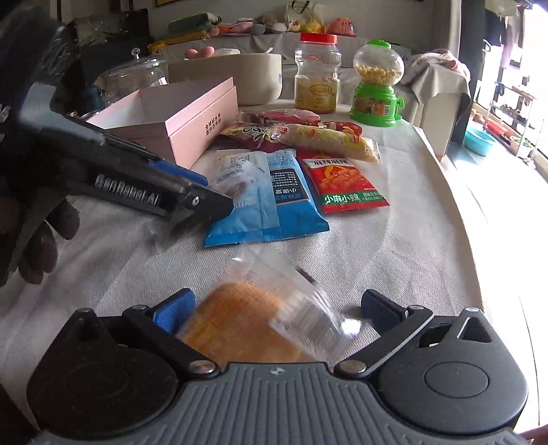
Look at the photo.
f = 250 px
Prompt: For the surface at (x=476, y=175) and the surface at (x=75, y=161), how much farther from the camera is the first? (in mm) Roughly is fine. Just the number.
Response: 1281

Prompt: Checking: how far is the surface at (x=141, y=31) from my camera right now? (in mm) Roughly is fine. Just the number.
Response: 1687

Prompt: Could you work out the distance between the surface at (x=141, y=31) and the surface at (x=354, y=266)? (in mm) Roughly is fine. Just the number.
Response: 2902

Prompt: Judging from the image, how far is the surface at (x=75, y=161) from the surface at (x=476, y=175)? (in mm) Roughly is fine. Just the number.
Response: 2003

Prompt: How far away from the viewer does the surface at (x=268, y=331) sit? (in mm) Roughly is fine. Just the number.
Response: 105

